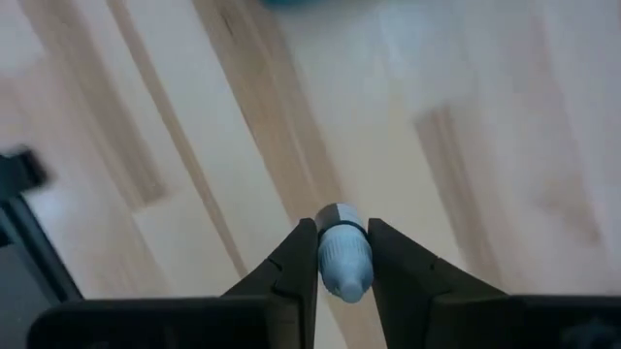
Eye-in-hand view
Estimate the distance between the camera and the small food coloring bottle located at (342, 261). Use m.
0.081 metres.
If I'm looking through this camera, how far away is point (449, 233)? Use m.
0.195 metres.
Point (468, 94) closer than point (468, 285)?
No.
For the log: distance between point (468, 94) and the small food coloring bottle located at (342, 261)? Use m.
0.148 metres.
